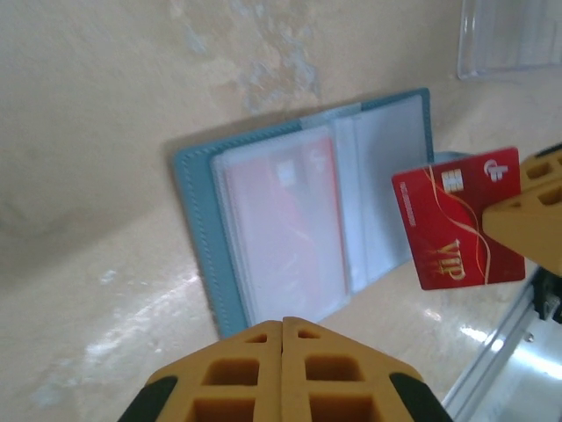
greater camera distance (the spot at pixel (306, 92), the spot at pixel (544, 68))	spot at pixel (544, 68)
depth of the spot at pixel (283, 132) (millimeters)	147
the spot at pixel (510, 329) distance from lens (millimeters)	372
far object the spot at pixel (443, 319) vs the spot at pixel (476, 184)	spot at pixel (443, 319)
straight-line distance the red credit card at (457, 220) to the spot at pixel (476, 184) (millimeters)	21
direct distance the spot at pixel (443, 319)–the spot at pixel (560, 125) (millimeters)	249
